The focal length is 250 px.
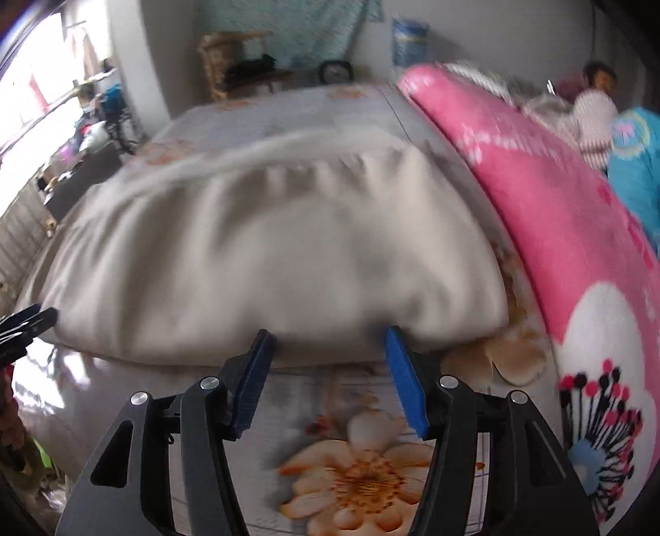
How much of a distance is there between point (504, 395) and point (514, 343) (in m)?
0.030

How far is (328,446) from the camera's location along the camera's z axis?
0.353 feet

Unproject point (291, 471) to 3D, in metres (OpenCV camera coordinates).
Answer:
(-0.018, 0.103, 0.101)

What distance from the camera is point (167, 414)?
0.061 metres

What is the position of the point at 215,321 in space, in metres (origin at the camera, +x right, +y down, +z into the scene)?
(-0.061, 0.027, 0.128)

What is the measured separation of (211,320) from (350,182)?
0.143 meters

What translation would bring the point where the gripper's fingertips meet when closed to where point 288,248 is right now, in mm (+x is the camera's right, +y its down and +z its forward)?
(-24, -51, 20)

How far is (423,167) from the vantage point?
0.169 m

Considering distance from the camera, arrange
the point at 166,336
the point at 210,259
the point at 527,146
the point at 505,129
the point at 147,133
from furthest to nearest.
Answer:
the point at 147,133
the point at 505,129
the point at 527,146
the point at 210,259
the point at 166,336

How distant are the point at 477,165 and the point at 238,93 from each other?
1.261 m

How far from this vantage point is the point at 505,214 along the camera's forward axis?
0.629 ft

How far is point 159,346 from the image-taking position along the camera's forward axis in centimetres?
12.5

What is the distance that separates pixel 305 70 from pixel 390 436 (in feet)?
6.509

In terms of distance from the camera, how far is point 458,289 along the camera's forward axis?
4.55 inches

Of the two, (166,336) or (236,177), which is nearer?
(166,336)

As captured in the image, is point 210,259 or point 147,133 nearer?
point 210,259

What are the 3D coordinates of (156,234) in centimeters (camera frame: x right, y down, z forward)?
(-13.1, -2.9, 16.1)

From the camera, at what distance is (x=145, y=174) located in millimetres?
248

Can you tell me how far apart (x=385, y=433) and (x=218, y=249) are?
0.473 feet

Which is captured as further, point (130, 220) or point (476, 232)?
point (130, 220)

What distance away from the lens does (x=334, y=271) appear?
136 millimetres

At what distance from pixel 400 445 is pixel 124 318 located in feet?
0.600

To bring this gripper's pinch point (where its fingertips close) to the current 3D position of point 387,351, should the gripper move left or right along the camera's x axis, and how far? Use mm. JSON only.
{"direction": "right", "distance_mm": 27}

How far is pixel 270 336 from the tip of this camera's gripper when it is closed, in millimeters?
32

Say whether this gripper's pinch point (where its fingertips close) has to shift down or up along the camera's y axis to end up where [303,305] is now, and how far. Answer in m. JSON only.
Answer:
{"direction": "up", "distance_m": 0.020}

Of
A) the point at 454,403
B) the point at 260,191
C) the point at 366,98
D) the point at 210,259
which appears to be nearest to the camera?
the point at 454,403

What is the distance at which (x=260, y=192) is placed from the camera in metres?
0.178
